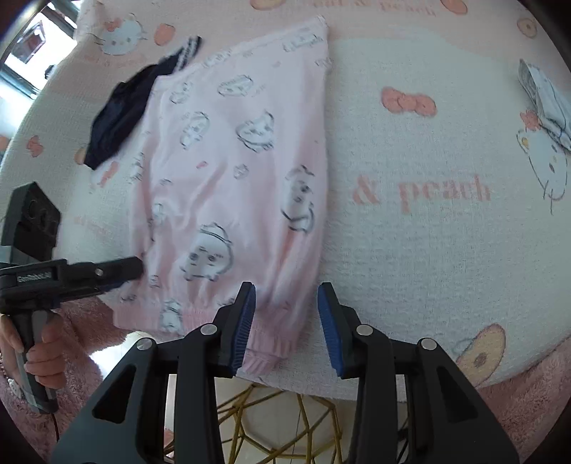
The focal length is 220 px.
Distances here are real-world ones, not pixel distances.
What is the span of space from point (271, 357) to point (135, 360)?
8.9 cm

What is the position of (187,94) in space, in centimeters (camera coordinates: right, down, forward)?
(-11.1, -16.4, 20.5)

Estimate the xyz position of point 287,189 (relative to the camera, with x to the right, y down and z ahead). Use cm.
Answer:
(0.4, -2.8, 13.7)

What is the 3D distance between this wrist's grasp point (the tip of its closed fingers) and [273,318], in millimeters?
17

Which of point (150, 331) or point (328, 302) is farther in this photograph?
point (150, 331)

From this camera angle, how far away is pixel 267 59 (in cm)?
17.7

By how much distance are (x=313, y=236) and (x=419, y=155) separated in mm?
92

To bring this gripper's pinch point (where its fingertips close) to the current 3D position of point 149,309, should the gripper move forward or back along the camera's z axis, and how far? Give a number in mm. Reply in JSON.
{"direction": "forward", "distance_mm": 30}

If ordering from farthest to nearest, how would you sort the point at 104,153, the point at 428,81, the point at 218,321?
the point at 104,153, the point at 428,81, the point at 218,321

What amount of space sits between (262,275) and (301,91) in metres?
0.145

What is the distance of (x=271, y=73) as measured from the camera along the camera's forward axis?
170 millimetres

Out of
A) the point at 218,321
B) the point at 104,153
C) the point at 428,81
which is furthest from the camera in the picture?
the point at 104,153

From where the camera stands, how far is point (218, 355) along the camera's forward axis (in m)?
0.069

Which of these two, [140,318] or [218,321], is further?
[140,318]

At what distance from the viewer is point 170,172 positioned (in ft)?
0.582

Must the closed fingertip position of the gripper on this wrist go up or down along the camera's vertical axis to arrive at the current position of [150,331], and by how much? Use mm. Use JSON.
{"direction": "down", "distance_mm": 51}

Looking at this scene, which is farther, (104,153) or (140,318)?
(104,153)

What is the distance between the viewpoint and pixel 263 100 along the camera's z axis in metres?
0.164

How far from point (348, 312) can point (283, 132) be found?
0.127 m

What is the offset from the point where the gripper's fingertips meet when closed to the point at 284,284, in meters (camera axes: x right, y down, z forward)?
(0.000, -0.007, -0.002)

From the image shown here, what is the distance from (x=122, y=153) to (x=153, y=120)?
3.43 inches

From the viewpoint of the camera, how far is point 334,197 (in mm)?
140

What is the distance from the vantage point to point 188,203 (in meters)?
0.163

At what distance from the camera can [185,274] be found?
14.9 centimetres

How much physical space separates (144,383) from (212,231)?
0.114 meters

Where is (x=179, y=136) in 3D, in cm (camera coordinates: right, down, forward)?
(-10.3, -9.7, 18.8)

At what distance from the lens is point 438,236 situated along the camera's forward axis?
11.1 centimetres
